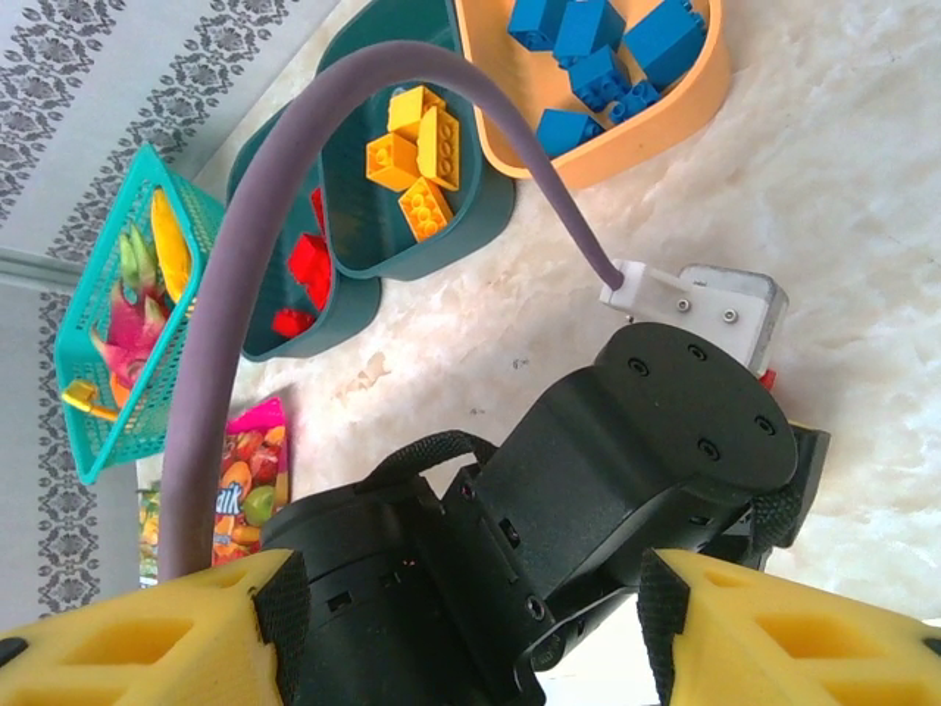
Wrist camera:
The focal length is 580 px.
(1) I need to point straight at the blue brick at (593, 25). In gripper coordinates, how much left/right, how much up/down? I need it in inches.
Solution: The in-plane displacement from the gripper axis to the blue brick at (593, 25) amounts to 3.3 inches to the right and 4.2 inches up.
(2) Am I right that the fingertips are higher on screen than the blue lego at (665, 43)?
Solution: No.
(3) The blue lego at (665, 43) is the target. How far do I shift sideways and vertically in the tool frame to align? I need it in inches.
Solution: The sideways and vertical offset from the gripper's axis to the blue lego at (665, 43) is 4.8 inches to the right and 3.7 inches up.
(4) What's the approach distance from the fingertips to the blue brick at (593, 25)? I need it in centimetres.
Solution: Along where the gripper points, the separation between its tips and the blue brick at (593, 25) is 37.9 centimetres.
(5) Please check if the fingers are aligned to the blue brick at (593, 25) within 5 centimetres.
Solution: No
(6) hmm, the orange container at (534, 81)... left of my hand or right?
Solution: Aligning the TCP with the orange container at (534, 81) requires a shift to the right.
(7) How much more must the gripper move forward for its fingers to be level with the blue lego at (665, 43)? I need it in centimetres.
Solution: For the fingertips to be even with the blue lego at (665, 43), the arm must advance 33.6 centimetres.
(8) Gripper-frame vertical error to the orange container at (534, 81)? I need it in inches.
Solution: In the tool frame, the vertical correction needed to align with the orange container at (534, 81) is 2.8 inches up.
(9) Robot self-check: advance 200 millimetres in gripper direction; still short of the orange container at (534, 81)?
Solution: Yes
